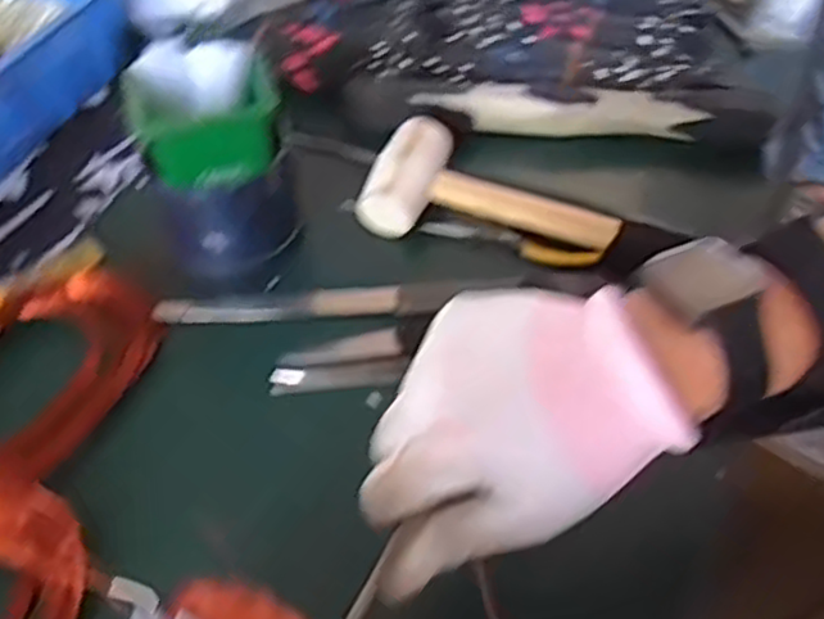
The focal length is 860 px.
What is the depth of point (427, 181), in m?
0.562
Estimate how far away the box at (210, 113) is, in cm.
54.6
